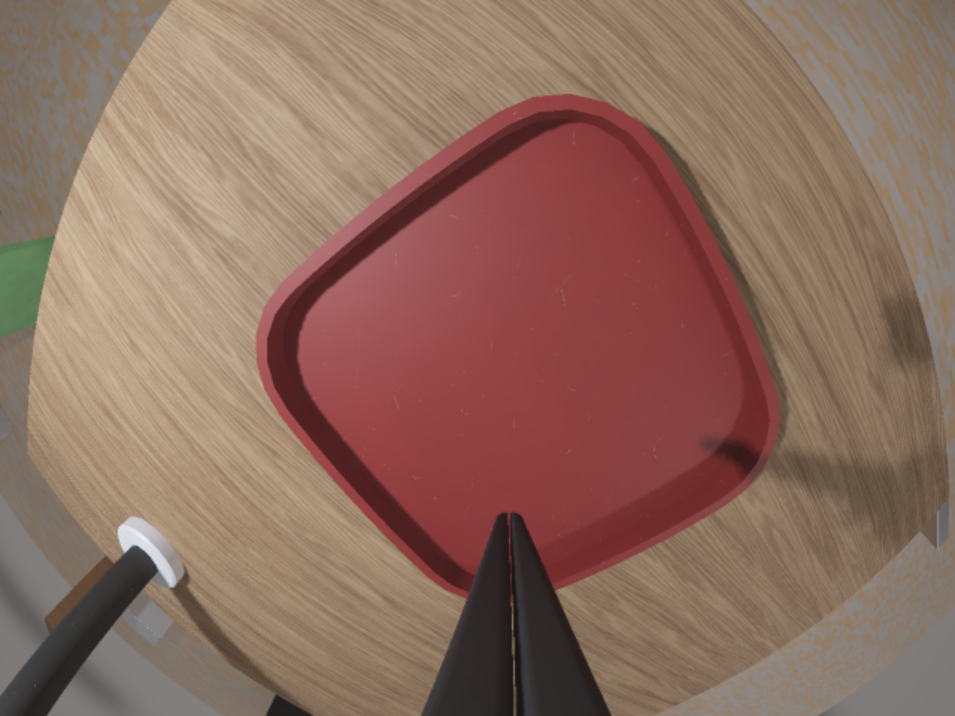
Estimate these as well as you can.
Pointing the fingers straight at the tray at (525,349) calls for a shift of 0.5 inches to the right and 0.8 inches up.
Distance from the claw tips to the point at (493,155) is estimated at 6.5 inches.
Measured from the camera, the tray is 8.6 inches away.
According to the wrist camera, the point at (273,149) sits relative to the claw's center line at 5.4 inches up.
